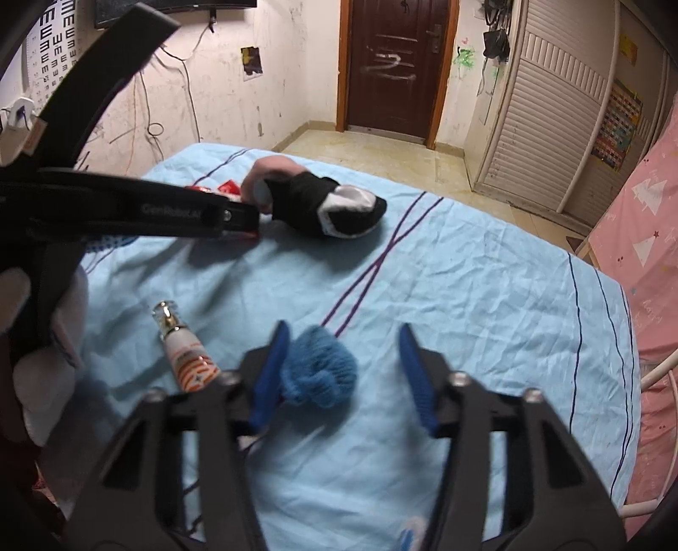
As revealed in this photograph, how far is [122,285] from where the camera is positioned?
143 millimetres

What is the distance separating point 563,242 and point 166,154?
7.940 feet

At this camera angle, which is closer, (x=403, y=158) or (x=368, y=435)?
(x=368, y=435)

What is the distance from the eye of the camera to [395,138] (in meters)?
2.134

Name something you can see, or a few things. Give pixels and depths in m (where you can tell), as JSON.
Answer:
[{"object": "blue crumpled ball", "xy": [322, 373], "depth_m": 0.094}, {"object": "wrapper", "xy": [220, 189]}, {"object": "small cosmetic tube", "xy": [187, 348], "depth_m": 0.108}]

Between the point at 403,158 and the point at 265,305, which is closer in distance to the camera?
the point at 265,305

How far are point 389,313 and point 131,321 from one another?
0.543ft

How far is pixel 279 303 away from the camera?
14.6cm

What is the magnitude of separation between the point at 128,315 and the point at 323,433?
0.473ft

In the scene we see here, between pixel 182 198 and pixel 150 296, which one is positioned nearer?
pixel 182 198

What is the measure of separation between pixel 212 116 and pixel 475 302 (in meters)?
1.414

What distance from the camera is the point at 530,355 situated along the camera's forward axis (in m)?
0.126

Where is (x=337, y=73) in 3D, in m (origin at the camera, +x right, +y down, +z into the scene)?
(-0.051, -1.643, 1.776)

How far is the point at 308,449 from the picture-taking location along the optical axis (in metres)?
0.096

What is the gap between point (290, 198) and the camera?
0.159 m

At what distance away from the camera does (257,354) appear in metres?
0.088

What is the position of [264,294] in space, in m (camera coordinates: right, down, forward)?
(-0.047, 0.016, 0.149)

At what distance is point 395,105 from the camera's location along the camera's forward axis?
1909 mm
